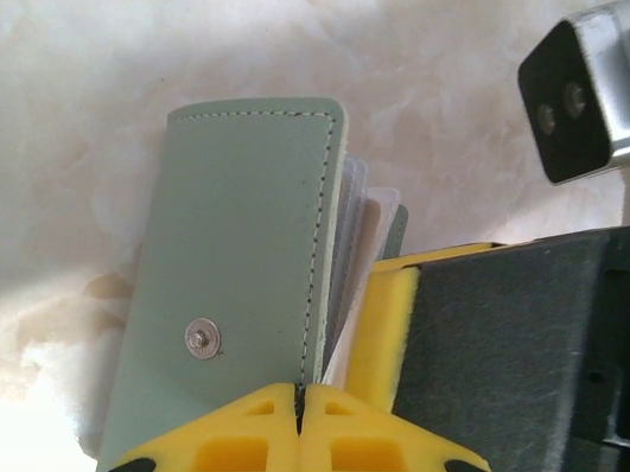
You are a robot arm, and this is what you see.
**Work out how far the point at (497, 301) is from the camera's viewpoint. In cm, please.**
9.1 cm.

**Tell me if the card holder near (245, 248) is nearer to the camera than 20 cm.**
Yes.

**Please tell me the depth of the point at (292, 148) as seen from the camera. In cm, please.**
10.2 cm.

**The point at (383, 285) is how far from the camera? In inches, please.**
3.8 in.

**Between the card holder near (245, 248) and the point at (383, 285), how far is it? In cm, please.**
3.2 cm.

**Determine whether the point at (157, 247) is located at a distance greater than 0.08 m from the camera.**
Yes.

